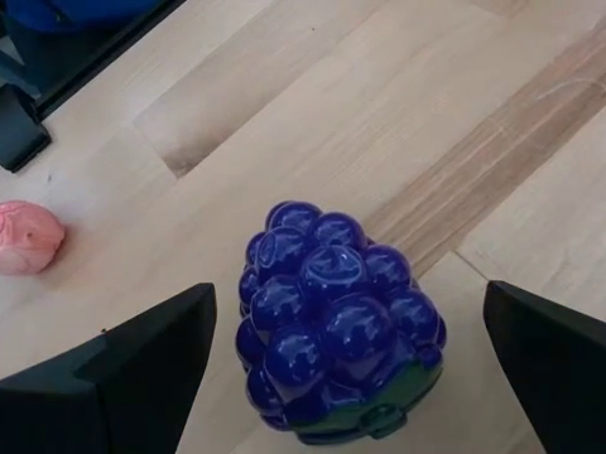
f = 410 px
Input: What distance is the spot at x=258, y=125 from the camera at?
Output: Close to 16.1 centimetres.
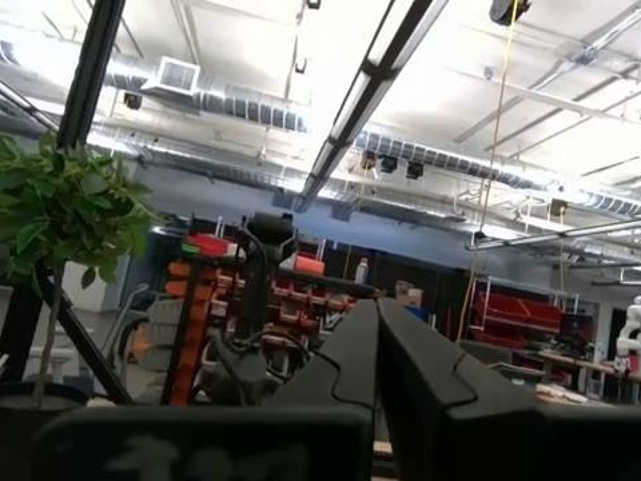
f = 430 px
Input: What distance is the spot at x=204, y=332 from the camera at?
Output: Close to 253.2 centimetres.
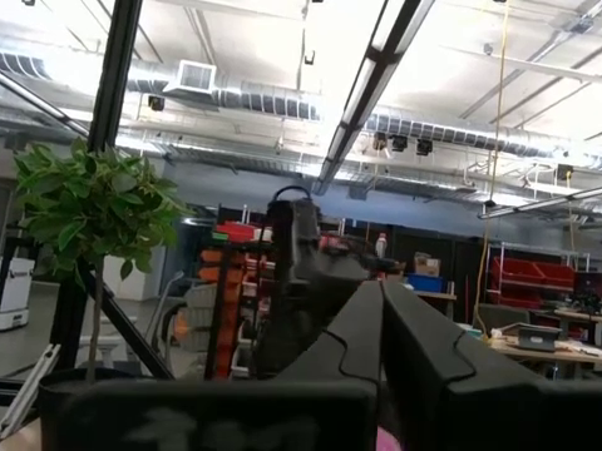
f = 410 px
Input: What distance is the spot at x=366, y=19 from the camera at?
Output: Close to 293.1 centimetres.
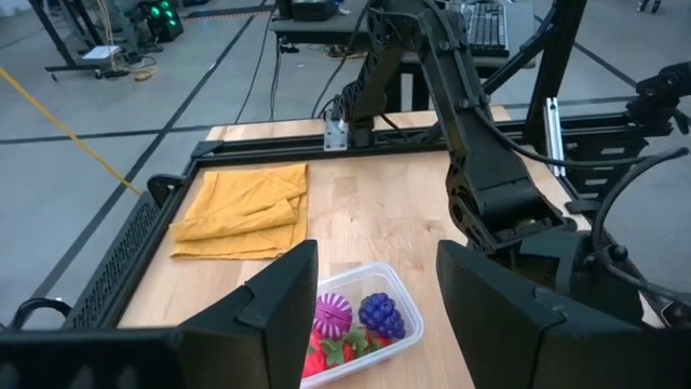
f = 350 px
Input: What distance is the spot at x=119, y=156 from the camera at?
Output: Close to 254.3 centimetres.
